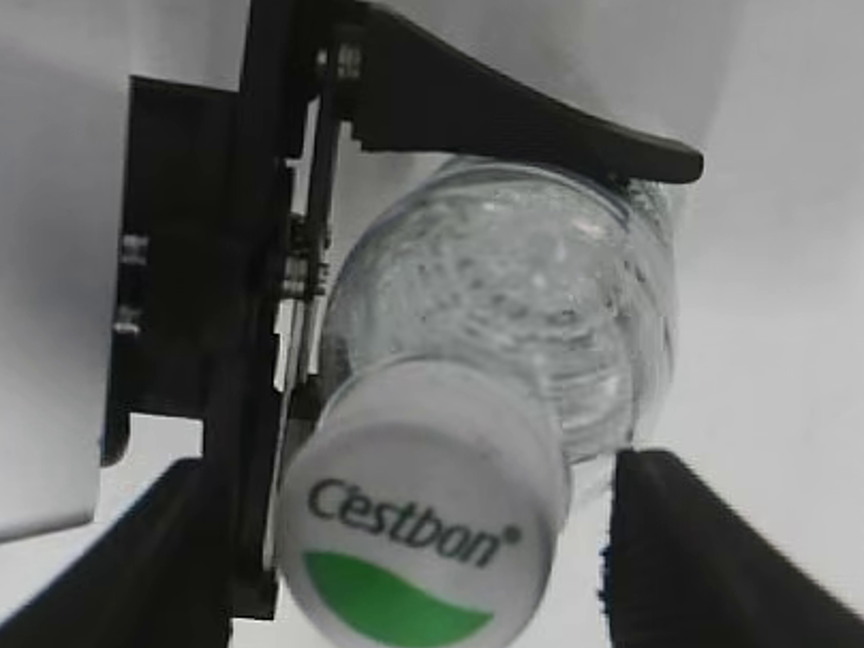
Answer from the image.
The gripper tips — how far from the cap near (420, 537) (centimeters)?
1.0 centimeters

